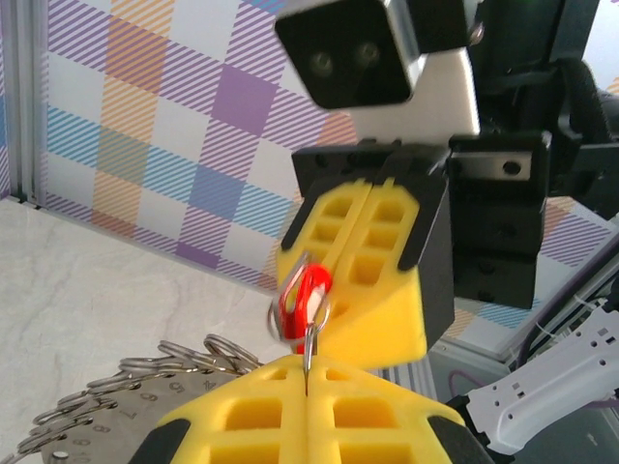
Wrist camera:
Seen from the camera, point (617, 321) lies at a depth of 370 mm.
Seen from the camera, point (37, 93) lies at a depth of 609 mm.
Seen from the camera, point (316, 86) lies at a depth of 141 mm.
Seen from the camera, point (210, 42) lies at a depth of 559 mm.
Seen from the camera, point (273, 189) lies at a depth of 675 mm.
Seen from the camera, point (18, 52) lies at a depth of 562 mm.
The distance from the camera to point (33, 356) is 463 mm.
